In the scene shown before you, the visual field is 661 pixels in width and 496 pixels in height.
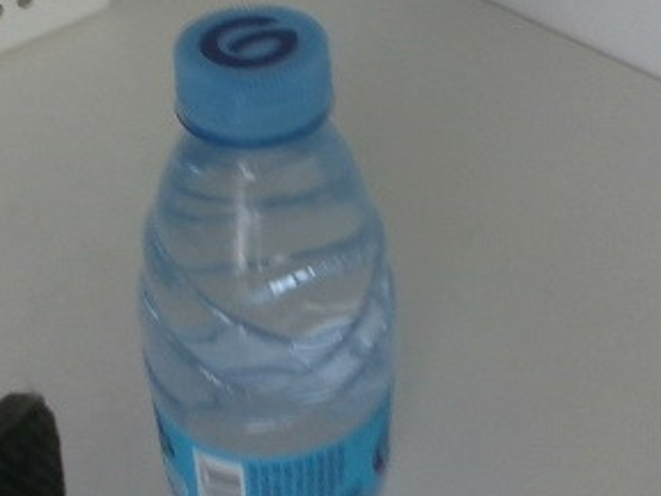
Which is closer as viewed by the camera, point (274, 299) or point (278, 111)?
point (278, 111)

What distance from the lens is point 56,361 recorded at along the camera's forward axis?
1.162 ft

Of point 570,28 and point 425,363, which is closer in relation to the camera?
point 425,363

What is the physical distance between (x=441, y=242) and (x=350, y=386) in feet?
0.550

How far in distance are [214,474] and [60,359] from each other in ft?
0.390

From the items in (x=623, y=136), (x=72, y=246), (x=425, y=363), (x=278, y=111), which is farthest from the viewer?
(x=623, y=136)

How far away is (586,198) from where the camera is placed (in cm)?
42.2

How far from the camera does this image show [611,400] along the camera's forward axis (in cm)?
34.6

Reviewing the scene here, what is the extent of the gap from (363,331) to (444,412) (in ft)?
0.372

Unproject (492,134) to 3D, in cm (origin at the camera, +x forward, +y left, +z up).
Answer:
(45.6, -7.1, 5.0)

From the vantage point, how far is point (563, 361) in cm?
35.9

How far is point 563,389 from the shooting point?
13.74 inches

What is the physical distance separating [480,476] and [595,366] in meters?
0.063

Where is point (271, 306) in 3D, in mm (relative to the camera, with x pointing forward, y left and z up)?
(218, 12, -12)

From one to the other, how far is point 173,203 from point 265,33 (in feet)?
0.148

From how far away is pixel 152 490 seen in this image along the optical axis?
0.317 m

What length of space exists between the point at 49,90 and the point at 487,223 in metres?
0.213

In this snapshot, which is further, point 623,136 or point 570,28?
point 570,28

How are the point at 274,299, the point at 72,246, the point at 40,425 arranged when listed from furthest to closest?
the point at 72,246, the point at 274,299, the point at 40,425

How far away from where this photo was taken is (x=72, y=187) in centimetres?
42.4

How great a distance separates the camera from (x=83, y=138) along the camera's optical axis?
449 mm

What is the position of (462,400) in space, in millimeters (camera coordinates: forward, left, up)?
(345, -43, -50)

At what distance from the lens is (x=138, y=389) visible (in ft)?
1.134
